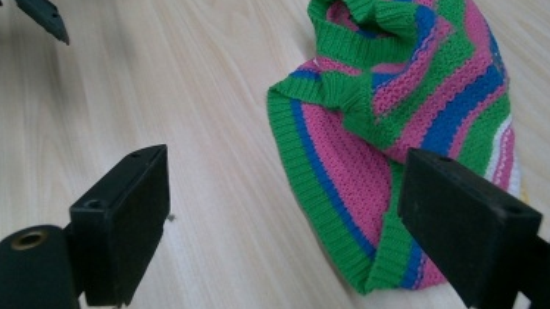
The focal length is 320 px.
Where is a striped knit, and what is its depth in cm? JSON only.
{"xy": [399, 89], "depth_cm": 15.9}
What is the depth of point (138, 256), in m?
0.074
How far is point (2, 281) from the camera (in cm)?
5.0
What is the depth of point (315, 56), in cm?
22.2
